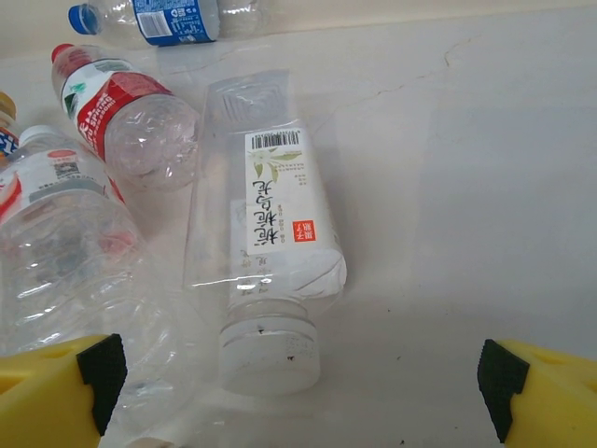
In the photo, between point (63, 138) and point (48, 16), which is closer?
point (63, 138)

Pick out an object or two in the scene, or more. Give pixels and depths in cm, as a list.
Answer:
- blue-labelled bottle (173, 14): 37.8 cm
- white label (274, 244): 15.5 cm
- red-labelled bottle (121, 107): 24.0 cm

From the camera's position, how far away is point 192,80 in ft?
1.177

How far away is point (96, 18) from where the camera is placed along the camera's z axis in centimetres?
42.0

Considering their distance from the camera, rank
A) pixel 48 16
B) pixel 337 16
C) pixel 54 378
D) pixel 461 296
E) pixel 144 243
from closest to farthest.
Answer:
pixel 54 378 < pixel 461 296 < pixel 144 243 < pixel 337 16 < pixel 48 16

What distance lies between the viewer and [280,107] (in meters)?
0.224

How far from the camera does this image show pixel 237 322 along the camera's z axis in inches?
5.73

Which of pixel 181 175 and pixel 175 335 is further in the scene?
pixel 181 175

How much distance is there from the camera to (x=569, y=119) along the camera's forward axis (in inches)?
9.42

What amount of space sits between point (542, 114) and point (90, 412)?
0.962 ft

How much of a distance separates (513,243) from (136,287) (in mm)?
210

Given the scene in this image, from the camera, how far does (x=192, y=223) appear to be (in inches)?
7.04

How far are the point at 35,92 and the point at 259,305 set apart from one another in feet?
1.369

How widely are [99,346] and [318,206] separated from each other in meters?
0.107

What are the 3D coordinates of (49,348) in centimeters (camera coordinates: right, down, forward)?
(-5.6, 2.8, 8.2)

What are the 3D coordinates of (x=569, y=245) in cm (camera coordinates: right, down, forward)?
(13.8, 1.1, 18.4)

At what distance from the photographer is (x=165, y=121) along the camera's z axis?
0.232 meters

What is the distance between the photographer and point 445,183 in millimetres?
223
